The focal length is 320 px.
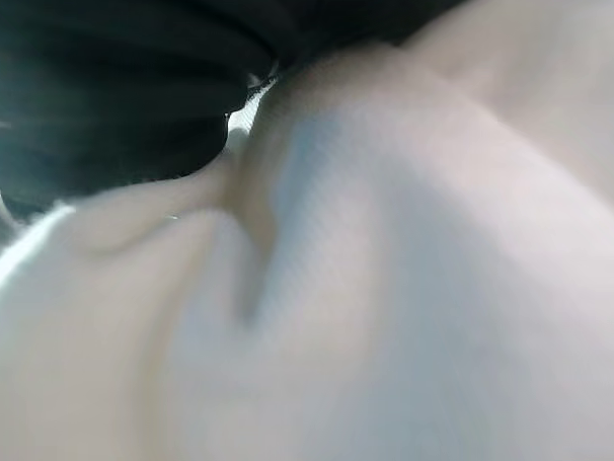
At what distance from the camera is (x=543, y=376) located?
0.054 meters

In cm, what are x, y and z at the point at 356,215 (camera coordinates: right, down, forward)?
(0.9, -0.3, 6.2)

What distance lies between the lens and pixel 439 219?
0.198 feet

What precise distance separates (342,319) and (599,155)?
0.209 ft

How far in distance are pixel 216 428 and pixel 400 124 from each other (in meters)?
0.064

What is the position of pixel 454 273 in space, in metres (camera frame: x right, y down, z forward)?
(0.027, 0.008, 0.059)

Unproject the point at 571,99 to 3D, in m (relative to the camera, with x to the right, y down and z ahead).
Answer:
(0.057, -0.028, 0.073)

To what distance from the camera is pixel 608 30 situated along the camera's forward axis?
74 millimetres

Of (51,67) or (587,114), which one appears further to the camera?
(587,114)

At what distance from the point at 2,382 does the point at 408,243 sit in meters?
0.071

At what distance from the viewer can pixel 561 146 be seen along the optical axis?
71 millimetres

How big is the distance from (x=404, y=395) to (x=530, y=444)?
0.064 ft

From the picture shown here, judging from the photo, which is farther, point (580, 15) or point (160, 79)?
point (580, 15)

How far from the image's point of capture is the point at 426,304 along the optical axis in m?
0.059

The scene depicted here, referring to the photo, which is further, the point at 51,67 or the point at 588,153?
the point at 588,153

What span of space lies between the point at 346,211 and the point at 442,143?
23mm

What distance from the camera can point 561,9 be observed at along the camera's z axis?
0.071 m

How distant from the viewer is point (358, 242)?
61 millimetres

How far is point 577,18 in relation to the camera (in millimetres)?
72

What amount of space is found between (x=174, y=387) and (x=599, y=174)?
9.2cm

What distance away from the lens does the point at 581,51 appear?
0.073m
